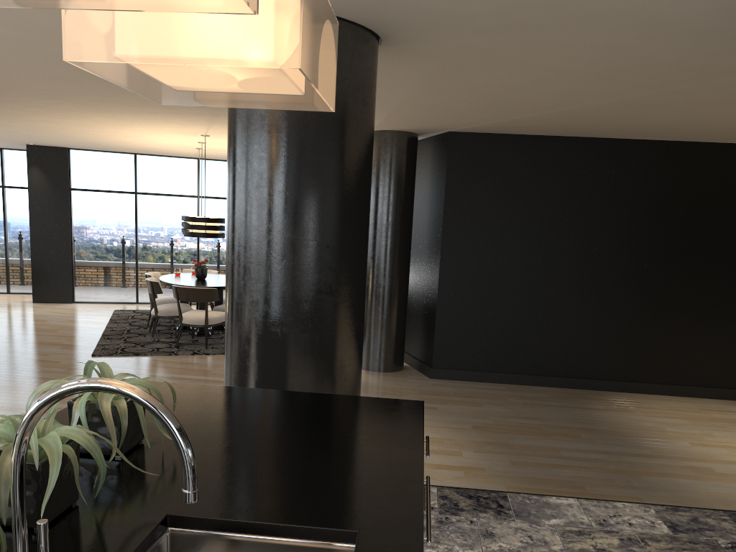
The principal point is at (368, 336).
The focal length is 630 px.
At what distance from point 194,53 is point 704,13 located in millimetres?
2564

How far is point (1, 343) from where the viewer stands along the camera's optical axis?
794cm

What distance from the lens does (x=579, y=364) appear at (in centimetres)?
712

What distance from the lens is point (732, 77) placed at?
4.00 metres

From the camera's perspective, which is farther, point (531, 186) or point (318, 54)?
point (531, 186)

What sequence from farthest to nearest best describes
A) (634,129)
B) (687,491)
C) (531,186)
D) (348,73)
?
(531,186), (634,129), (687,491), (348,73)

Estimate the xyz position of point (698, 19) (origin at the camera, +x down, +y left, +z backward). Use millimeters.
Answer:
(-1485, -1544, -2965)

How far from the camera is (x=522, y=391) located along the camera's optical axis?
6928 millimetres

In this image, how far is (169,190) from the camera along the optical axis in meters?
11.7

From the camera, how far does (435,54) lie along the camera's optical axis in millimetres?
3810

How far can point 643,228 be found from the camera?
6.81m

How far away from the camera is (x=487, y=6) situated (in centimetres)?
295

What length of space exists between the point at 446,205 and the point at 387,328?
5.09 ft

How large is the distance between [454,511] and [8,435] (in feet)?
8.24

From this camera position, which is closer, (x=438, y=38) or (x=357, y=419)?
(x=357, y=419)

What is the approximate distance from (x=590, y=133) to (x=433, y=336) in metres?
2.68

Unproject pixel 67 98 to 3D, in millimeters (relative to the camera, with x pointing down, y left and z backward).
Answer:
(-2277, 2871, -6070)

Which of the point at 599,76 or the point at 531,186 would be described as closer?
the point at 599,76

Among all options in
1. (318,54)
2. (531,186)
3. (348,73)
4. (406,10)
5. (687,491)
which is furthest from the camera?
(531,186)

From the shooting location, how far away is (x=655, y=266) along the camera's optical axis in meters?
6.86

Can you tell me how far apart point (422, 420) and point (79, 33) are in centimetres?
147

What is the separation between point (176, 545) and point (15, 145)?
12001 millimetres

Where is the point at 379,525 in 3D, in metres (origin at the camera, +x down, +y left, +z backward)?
(0.41, -0.02, -1.39)
